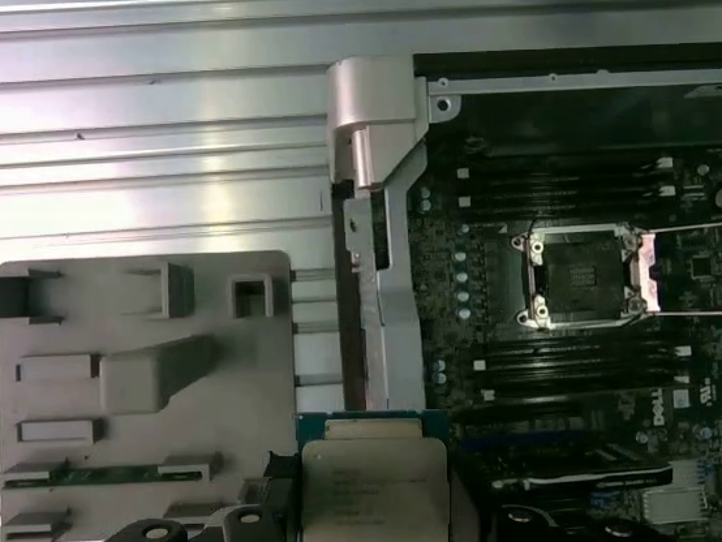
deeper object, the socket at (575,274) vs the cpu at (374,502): The socket.
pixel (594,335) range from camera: 384 millimetres.
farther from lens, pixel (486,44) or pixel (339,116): Pixel (486,44).
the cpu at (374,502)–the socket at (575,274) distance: 288 millimetres.
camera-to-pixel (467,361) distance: 376 millimetres.
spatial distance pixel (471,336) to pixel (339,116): 207 millimetres.
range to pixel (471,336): 380 millimetres.
